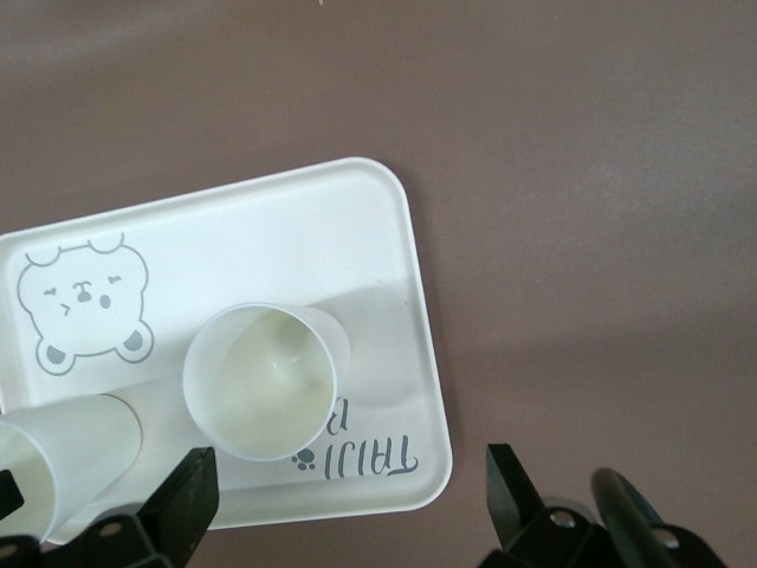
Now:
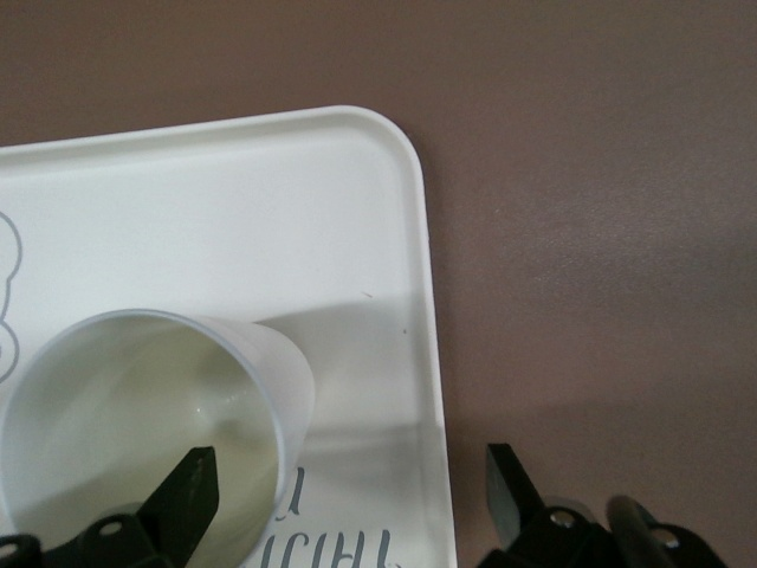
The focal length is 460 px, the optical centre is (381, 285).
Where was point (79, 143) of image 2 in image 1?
[180, 198]
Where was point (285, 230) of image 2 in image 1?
[320, 242]
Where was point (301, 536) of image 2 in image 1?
[349, 444]
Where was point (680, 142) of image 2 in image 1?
[584, 156]
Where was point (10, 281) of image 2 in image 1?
[142, 292]
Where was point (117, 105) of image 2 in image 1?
[199, 168]
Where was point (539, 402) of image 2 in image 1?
[501, 343]
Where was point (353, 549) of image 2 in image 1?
[384, 449]
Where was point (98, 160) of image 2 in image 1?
[192, 207]
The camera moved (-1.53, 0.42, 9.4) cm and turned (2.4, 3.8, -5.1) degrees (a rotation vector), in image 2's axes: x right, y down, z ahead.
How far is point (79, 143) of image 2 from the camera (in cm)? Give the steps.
Same point in image 1: (180, 198)
Lens distortion: small
Without the rotation = (180, 198) rotated by (-2.4, -3.8, 5.1) degrees = (152, 196)
Disparity in x = 152 - 79 = 73 px
Pixels from centre = 152 - 381 = -229 px
Depth = (focal length · move right - pixels from centre · move ahead) / disparity = (460 · (-1.53) - (-229) · 9.4) / 73 = (-703.8 - (-2152.6)) / 73 = 1448.8 / 73 = 19.8 cm
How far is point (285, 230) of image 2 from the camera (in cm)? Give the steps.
Same point in image 1: (320, 242)
Lens distortion: small
Without the rotation = (320, 242) rotated by (-2.4, -3.8, 5.1) degrees = (292, 254)
Disparity in y = 254 - 230 = 24 px
Pixels from centre = 254 - 285 = -31 px
Depth = (focal length · move down - pixels from centre · move ahead) / disparity = (460 · 0.42 - (-31) · 9.4) / 24 = (193.2 - (-291.4)) / 24 = 484.6 / 24 = 20.2 cm
